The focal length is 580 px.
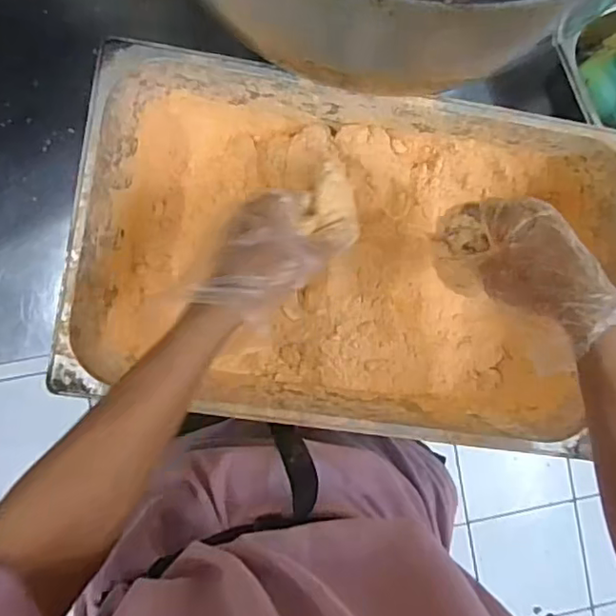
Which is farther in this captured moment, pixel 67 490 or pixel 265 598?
pixel 67 490

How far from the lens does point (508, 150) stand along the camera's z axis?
600 millimetres

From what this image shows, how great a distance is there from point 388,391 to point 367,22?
373 mm

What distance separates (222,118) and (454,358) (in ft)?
1.25

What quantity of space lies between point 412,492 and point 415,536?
127mm

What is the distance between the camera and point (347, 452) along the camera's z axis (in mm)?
512

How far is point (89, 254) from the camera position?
21.70 inches

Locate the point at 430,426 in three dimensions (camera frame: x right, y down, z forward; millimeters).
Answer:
(119, 110, 549)

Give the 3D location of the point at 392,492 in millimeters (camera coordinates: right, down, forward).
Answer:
(75, 157, 506)

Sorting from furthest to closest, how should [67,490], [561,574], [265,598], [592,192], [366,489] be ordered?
[561,574], [592,192], [366,489], [67,490], [265,598]

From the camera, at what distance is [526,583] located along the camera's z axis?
1.69 metres

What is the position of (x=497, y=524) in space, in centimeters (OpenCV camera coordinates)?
(58.1, 64.7, 175.7)

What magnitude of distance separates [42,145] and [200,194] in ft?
0.61

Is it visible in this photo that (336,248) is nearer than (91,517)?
No

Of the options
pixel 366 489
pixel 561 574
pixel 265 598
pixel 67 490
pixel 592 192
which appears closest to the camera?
pixel 265 598

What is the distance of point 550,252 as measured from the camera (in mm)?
417

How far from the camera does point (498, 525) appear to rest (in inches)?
69.07

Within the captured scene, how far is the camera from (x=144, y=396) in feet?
1.40

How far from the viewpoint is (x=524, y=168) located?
2.022 feet

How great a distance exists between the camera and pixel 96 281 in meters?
0.57

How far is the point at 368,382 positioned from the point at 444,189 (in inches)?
9.12

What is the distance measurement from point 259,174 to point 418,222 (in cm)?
18.8
